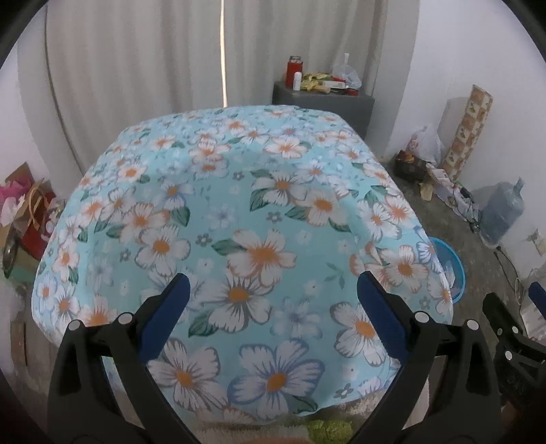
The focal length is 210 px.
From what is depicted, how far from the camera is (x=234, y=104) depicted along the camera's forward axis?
1.045 meters

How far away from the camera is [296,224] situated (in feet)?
0.786

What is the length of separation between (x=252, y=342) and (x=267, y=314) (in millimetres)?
30

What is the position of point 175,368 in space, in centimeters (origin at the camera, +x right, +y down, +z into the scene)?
(-8.3, 12.7, 12.8)

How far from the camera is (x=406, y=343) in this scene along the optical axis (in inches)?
2.19

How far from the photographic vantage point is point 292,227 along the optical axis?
0.236 m

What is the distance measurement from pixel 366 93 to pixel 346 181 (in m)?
1.342

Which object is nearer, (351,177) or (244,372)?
(244,372)

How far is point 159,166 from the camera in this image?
1.025ft

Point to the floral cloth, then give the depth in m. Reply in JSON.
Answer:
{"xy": [246, 212], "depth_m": 0.249}

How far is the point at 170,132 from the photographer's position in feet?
1.318

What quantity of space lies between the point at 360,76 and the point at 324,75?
0.399m

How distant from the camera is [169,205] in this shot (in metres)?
0.251

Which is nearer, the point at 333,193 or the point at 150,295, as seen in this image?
the point at 150,295

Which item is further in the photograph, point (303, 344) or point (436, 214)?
point (436, 214)

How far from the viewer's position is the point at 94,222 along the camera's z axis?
0.222m

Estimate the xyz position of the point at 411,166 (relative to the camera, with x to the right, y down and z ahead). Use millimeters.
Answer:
(844, -316, 1067)

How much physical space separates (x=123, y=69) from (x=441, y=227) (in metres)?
1.929
